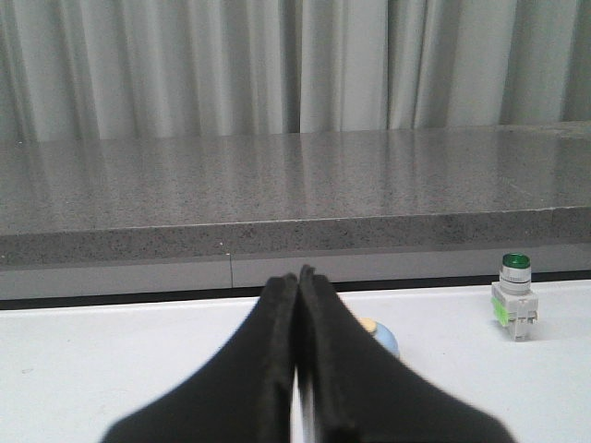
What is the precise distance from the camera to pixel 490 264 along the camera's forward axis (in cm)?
54.1

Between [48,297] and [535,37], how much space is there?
3.975ft

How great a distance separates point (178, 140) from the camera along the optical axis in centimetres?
109.7

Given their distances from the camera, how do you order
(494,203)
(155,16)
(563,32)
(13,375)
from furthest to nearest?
(563,32) > (155,16) > (494,203) > (13,375)

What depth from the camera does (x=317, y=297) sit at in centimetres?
10.4

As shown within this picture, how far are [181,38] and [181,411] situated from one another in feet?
3.778

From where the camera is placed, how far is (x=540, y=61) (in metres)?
1.169

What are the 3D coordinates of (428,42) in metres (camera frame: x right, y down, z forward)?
(0.312, -0.375, 1.079)

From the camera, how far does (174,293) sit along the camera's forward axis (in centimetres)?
55.3

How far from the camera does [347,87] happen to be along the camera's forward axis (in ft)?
3.666

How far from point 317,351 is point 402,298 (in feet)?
1.541

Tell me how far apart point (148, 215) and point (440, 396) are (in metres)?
0.527

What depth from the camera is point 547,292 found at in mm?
532

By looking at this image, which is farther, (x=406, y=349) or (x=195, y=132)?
(x=195, y=132)

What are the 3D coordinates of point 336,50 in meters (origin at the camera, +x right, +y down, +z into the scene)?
(0.098, -0.368, 1.110)

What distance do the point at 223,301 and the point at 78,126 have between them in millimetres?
840

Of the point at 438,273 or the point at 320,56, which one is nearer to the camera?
the point at 438,273

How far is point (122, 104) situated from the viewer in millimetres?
1145

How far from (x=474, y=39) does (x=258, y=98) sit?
559 mm

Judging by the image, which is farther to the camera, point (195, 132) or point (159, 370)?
point (195, 132)

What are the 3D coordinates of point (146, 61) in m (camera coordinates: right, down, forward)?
(-0.362, -0.337, 1.100)

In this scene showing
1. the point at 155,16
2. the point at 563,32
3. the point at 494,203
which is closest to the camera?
the point at 494,203

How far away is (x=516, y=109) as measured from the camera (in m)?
1.210
